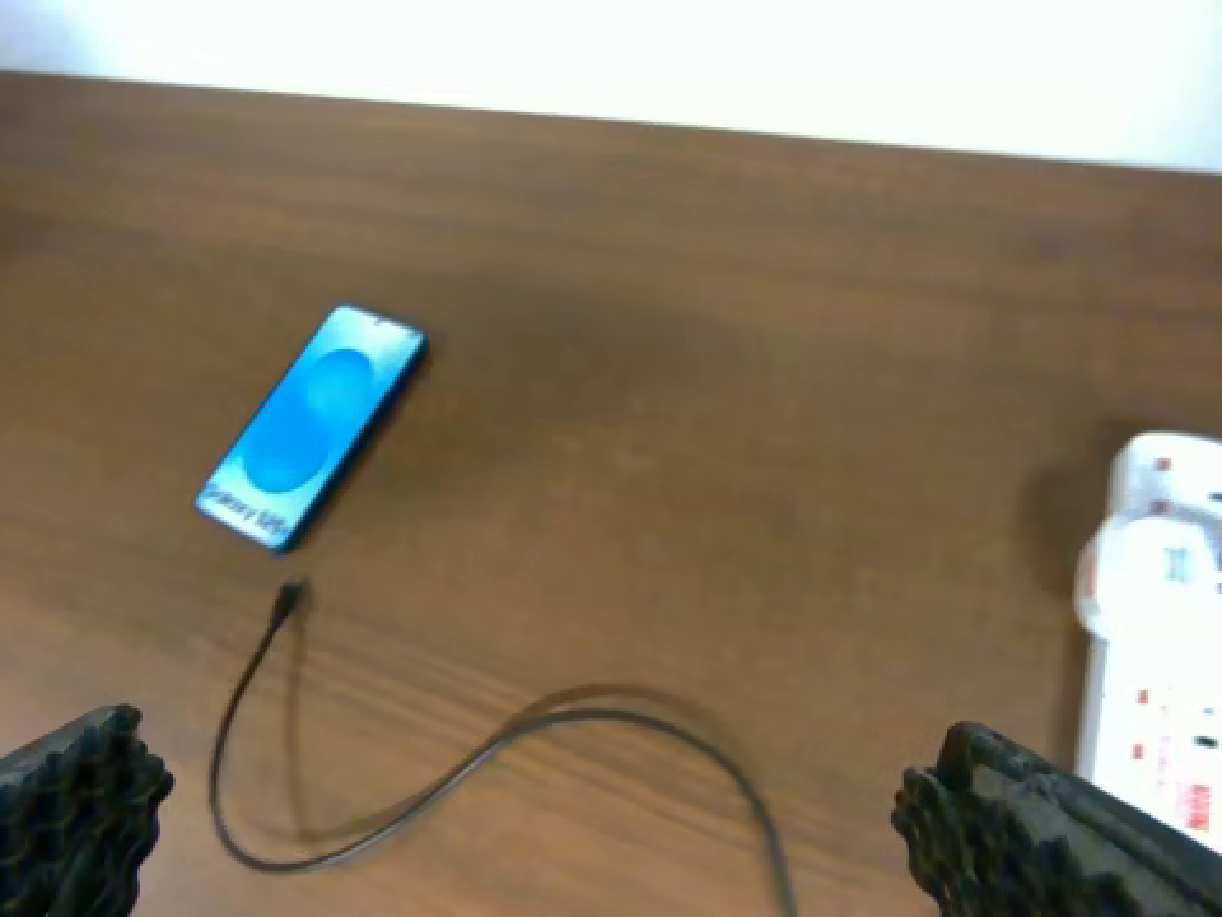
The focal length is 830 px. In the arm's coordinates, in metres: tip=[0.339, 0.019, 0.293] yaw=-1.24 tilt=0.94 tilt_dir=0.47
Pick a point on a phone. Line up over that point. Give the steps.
Phone: at (316, 416)
Where the gripper would land: (679, 865)
Error right in the picture ≈ -0.199 m
Error up in the picture ≈ 0.244 m
Picture right, in the arm's axes = (cos(yaw), sin(yaw)) = (cos(-1.24), sin(-1.24)) = (0.325, -0.946)
Picture up, in the arm's axes = (-sin(yaw), cos(yaw)) = (0.946, 0.325)
Move = error right × picture right + error up × picture up = -0.199 × (0.325, -0.946) + 0.244 × (0.946, 0.325) = (0.166, 0.268) m
Goal = tip + move = (0.339, 0.019) + (0.166, 0.268) = (0.505, 0.287) m
Length of the move = √(0.166² + 0.268²) = 0.315 m
Lined up to begin with (within 0.02 m)? 0.315 ≥ 0.02, so no
